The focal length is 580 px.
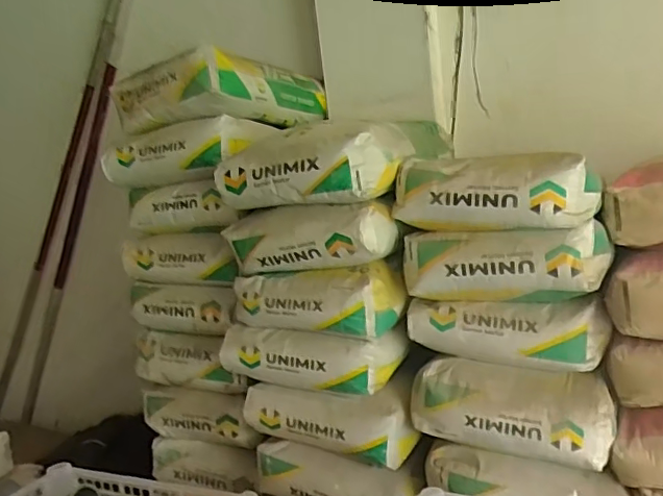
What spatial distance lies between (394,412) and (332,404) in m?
0.13

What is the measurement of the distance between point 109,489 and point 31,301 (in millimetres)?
2328

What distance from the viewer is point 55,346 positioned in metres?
2.55

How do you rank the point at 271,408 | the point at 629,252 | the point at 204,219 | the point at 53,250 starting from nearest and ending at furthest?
the point at 629,252 → the point at 271,408 → the point at 204,219 → the point at 53,250

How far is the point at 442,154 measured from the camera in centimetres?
139.4

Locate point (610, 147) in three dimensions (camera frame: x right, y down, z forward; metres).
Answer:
(0.715, -0.258, 1.492)

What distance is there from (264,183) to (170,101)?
42.8 cm

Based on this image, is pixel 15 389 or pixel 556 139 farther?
pixel 15 389

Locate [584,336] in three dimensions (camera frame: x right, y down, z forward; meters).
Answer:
(0.438, 0.153, 1.007)

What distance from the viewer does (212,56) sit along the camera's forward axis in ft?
4.18

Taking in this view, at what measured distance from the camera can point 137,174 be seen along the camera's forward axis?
4.633ft

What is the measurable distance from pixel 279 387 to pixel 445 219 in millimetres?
488

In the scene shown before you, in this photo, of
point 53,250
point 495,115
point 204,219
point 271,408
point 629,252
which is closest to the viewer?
point 629,252

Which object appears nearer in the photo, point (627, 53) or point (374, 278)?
point (374, 278)

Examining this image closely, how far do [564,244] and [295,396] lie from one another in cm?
60.3

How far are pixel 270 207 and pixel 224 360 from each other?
33.7 centimetres

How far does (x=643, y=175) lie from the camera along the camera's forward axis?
39.30 inches

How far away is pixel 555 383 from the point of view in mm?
1006

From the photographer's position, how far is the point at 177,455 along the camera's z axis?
1.44 meters

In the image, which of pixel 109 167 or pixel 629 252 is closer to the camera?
pixel 629 252

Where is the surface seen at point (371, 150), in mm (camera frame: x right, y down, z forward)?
(73, -177, 1057)

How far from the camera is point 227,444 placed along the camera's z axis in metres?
1.36

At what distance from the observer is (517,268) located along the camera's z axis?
100.6cm
